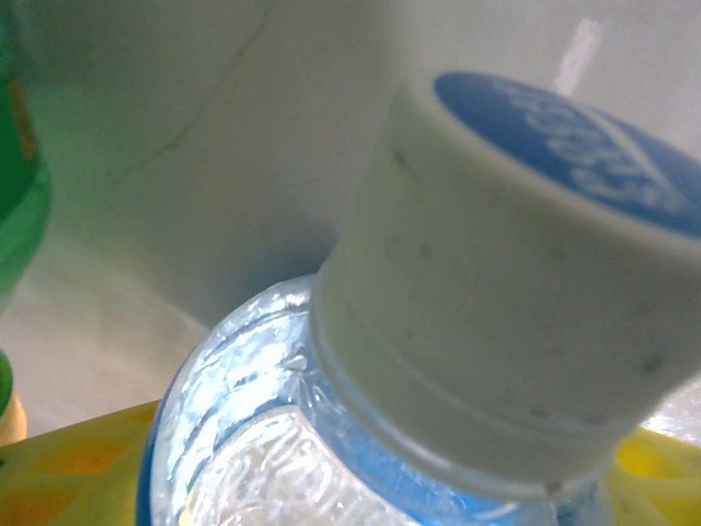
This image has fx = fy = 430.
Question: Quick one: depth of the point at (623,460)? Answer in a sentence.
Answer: I'd say 7.1 cm.

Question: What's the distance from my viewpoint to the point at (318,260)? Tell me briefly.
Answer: Roughly 8.0 cm from the viewpoint.

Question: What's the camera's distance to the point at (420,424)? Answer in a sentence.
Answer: The point at (420,424) sits about 7.3 cm away.

